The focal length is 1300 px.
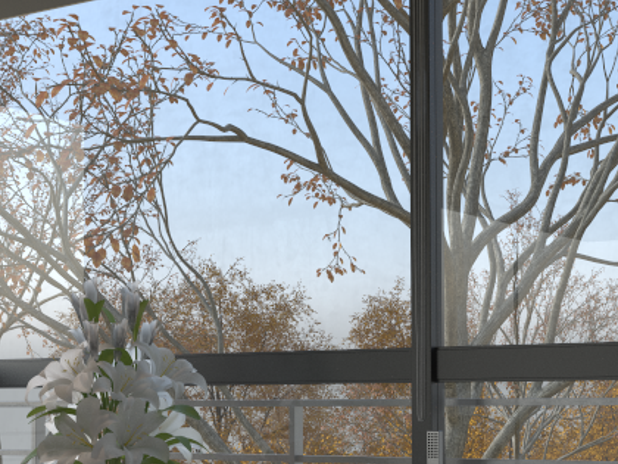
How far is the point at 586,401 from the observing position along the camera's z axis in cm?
628

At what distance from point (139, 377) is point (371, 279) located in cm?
226

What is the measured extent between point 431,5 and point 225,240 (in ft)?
8.77

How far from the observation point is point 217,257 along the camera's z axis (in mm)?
5950

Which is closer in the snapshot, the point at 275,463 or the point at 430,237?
the point at 430,237

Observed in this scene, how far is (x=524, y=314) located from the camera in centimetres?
499

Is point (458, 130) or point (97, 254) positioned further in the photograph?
point (458, 130)

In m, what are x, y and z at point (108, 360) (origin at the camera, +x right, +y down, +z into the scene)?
(-0.51, 0.33, 3.42)

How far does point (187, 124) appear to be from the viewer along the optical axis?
21.1ft

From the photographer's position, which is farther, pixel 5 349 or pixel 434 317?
pixel 5 349

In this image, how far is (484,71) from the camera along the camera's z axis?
16.3m

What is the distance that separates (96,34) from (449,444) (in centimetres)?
1000

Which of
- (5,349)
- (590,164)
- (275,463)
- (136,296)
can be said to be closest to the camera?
(136,296)

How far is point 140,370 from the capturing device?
331 centimetres

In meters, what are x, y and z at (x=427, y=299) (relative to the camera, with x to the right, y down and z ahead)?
(0.31, 0.18, 3.40)

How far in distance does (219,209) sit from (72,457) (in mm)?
2891

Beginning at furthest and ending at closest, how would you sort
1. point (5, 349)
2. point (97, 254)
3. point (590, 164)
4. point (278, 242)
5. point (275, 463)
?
point (275, 463), point (97, 254), point (5, 349), point (278, 242), point (590, 164)

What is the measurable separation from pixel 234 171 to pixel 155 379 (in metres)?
2.81

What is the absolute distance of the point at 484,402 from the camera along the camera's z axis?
6.56 meters

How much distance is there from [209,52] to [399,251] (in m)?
1.60

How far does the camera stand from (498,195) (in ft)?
17.1

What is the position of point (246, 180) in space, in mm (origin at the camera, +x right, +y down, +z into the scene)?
(-276, -228, 6036)

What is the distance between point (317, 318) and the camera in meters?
5.66
